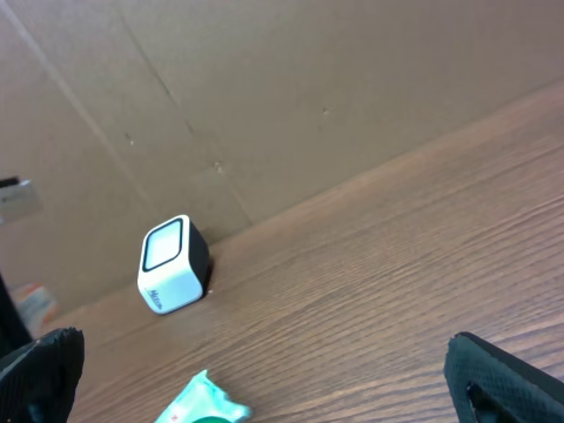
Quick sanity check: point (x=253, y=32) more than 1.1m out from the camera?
Nope

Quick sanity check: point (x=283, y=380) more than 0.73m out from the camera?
Nope

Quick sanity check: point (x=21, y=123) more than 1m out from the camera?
Nope

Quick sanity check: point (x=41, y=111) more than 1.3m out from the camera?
Nope

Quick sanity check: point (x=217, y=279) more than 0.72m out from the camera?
Nope

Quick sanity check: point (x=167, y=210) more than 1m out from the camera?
Nope

